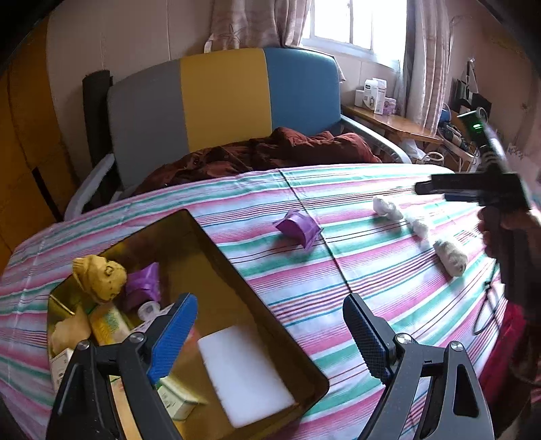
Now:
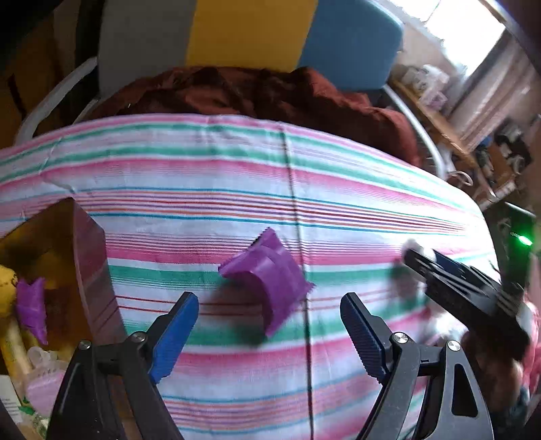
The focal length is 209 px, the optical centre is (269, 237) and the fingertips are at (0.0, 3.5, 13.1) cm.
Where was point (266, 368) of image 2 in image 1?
[314, 273]
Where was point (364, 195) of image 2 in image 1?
[342, 188]
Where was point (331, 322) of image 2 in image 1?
[343, 246]
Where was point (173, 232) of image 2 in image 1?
[241, 226]
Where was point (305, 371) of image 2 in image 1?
[339, 273]
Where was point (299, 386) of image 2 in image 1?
[338, 281]
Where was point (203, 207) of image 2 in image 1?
[252, 213]
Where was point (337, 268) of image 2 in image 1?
[336, 223]
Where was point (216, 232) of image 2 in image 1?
[265, 220]
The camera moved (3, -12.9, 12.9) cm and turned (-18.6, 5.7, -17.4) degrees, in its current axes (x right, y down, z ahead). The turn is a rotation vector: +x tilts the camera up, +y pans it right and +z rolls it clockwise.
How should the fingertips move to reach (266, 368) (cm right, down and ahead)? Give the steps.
Same point in image 1: (314, 273)
Lens distortion: too large to triangulate
Estimated depth: about 13.8 cm
Right of the camera: about -0.2 cm
Down from the camera: about 10.2 cm
Offset = (right, down, depth) - fingertips = (-0.2, 10.2, 13.8) - (0.0, 3.5, 13.1) = (-0.2, 6.7, 0.7) cm
If I closed now, would that point be between the fingertips? no
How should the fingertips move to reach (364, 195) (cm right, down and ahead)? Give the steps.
Same point in image 1: (342, 188)
Lens distortion: small
Corrected for the turn = (342, 188) rotated by (18.6, -5.7, 17.4) degrees = (350, 137)
Parallax in y = 137 - 195 = -58 px
Pixels from centre = 137 - 237 = -100 px
Depth = (focal length * move down - pixels from centre * move ahead) / parallax = (209 * (-12.9) - (-100) * 12.9) / (-58) = (-2696.1 - (-1290)) / (-58) = -1406.1 / (-58) = 24.2 cm
Right of the camera: about 12.1 cm
Down from the camera: about -5.4 cm
Offset = (right, down, depth) - fingertips = (12.1, -5.4, 24.2) - (0.0, 3.5, 13.1) = (12.1, -8.9, 11.1) cm
If I closed now, would that point be between the fingertips? no
